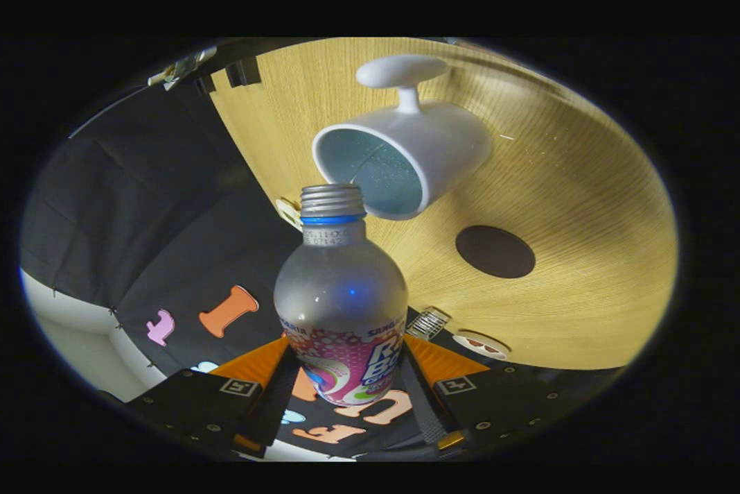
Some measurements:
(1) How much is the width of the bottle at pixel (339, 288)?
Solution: I'd put it at 5.9 centimetres.
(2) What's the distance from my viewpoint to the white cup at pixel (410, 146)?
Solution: Somewhere near 6.8 centimetres.
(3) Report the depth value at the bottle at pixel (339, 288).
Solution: That's 8.6 centimetres.
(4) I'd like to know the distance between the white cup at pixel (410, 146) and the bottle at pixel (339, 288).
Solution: roughly 6.6 centimetres
